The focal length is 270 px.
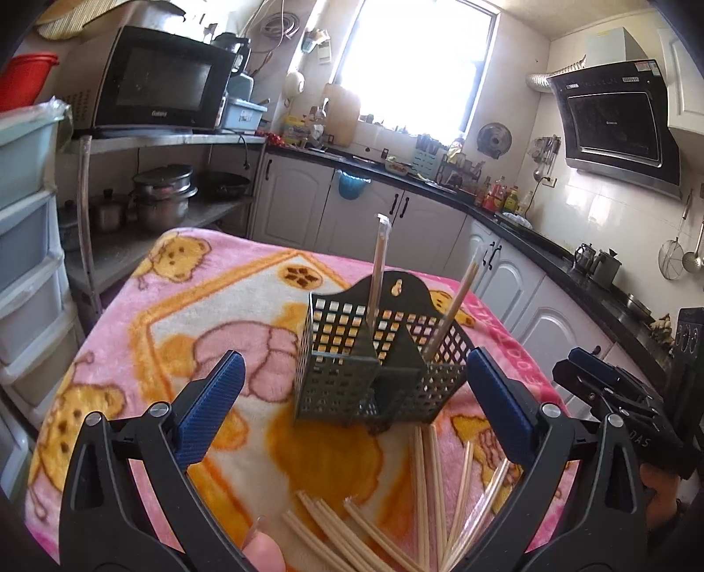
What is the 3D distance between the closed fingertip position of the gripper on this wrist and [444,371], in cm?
16.2

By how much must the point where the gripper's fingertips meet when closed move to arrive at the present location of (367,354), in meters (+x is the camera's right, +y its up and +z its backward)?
(0.016, -0.036, -0.124)

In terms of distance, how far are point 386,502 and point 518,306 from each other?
911mm

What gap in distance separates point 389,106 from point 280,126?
2.748ft

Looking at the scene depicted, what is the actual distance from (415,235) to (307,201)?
0.663m

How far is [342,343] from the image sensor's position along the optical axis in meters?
0.300

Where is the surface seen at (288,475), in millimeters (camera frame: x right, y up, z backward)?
(-58, -181, -199)

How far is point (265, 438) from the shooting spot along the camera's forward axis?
8.96 inches

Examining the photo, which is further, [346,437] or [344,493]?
[346,437]

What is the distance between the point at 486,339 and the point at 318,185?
1249 millimetres

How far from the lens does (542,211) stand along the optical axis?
147.5cm

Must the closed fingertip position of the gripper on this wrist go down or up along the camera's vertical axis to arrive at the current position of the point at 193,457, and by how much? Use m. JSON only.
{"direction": "down", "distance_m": 0.020}

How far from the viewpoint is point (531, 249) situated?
2.767 ft

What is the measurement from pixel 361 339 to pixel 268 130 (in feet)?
5.693

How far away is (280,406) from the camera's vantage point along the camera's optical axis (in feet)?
0.877

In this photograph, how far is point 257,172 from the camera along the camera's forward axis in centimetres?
140.5

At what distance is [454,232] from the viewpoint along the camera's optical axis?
5.072 feet

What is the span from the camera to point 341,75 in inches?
66.06

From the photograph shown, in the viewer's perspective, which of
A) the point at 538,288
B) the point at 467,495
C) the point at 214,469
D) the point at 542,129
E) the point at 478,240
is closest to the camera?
the point at 214,469

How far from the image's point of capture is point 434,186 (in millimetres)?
1569

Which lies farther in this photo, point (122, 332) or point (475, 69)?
point (475, 69)

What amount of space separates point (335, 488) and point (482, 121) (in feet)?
7.573

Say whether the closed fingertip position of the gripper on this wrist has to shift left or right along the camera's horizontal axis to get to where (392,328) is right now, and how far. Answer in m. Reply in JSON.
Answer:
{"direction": "right", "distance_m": 0.047}

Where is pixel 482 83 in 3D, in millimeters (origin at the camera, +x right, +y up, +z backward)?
(1041, 1572, -1549)

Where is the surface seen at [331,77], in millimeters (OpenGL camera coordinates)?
(-147, 1534, -1630)

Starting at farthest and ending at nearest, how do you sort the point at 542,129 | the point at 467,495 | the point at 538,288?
1. the point at 542,129
2. the point at 538,288
3. the point at 467,495

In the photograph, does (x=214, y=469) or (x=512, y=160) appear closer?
(x=214, y=469)
